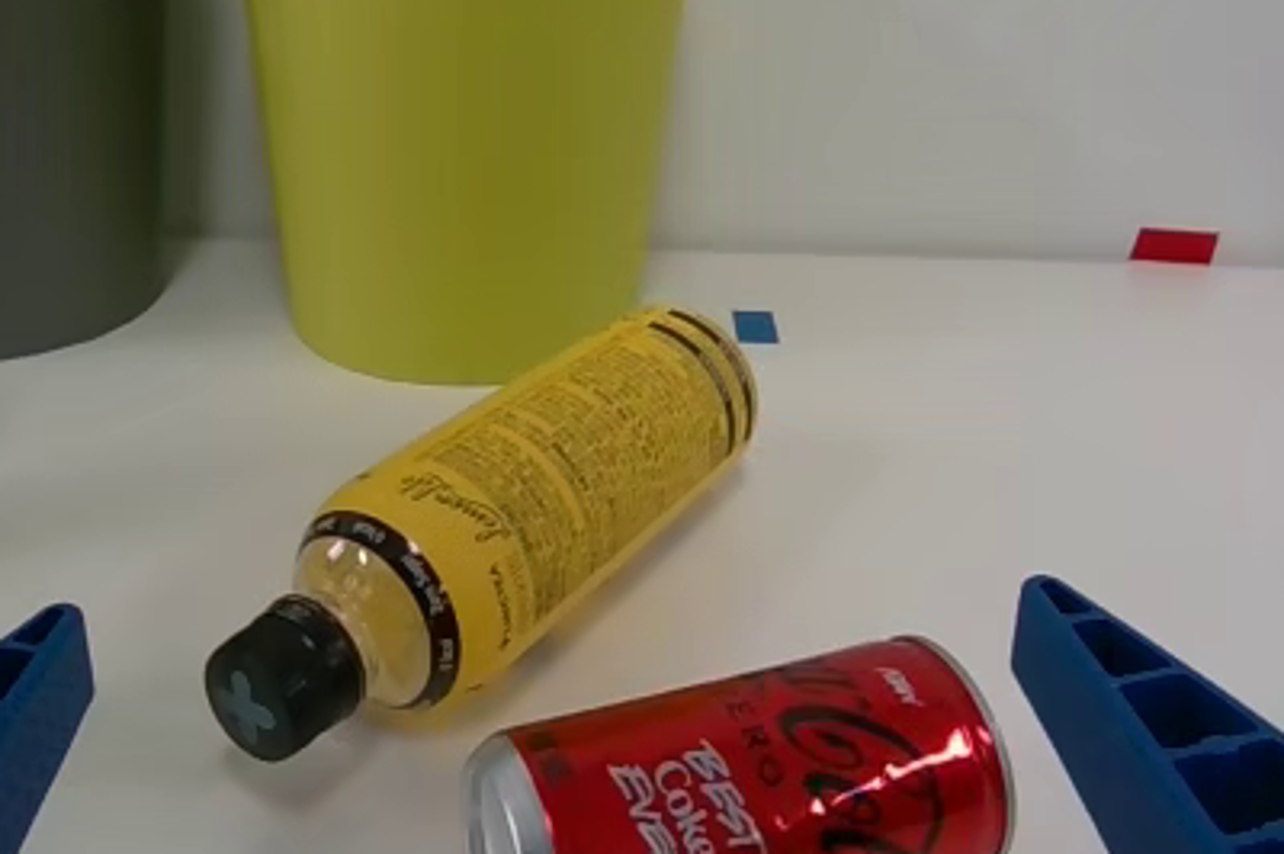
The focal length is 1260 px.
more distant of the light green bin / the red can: the light green bin
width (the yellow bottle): 0.063 m
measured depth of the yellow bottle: 0.323 m
